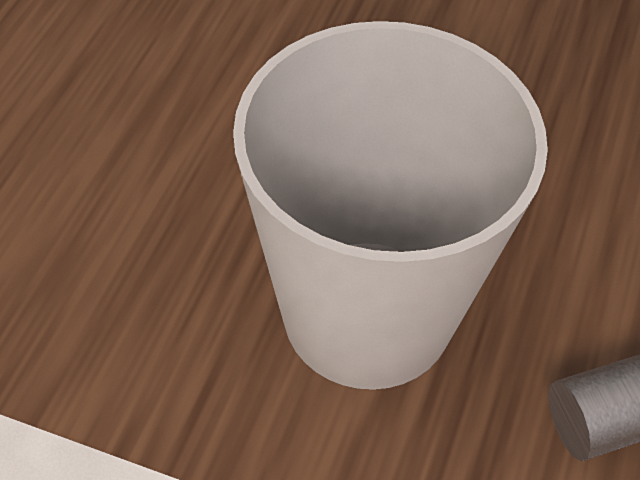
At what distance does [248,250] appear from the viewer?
37.5 centimetres

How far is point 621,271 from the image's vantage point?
37.3 cm

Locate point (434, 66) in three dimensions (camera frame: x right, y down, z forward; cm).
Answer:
(3.5, -5.4, 30.8)

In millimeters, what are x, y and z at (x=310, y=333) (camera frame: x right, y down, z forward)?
(-3, 30, 316)

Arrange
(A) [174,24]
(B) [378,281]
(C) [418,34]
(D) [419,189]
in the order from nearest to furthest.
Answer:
(B) [378,281], (C) [418,34], (D) [419,189], (A) [174,24]

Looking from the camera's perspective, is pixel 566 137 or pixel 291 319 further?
pixel 566 137

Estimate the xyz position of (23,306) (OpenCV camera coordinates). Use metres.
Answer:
(-0.107, 0.024, 0.359)

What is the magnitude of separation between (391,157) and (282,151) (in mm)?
44

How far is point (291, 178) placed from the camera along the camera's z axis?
1.075 feet

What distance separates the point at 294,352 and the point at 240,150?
102mm

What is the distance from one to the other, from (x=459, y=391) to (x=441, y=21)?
0.183 m

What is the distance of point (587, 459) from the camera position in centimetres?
32.2

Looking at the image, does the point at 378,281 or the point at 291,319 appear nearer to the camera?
the point at 378,281

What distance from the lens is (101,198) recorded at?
38.7 cm

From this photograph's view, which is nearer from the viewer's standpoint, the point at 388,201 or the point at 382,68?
the point at 382,68

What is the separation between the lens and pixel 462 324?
359mm

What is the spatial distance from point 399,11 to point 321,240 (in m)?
0.222

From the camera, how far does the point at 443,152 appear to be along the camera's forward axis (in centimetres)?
32.8

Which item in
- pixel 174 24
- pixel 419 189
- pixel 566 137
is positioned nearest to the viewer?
pixel 419 189

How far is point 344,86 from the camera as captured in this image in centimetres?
31.5

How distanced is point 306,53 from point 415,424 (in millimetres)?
129

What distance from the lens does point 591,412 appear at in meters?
0.312

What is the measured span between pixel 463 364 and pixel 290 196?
85 mm
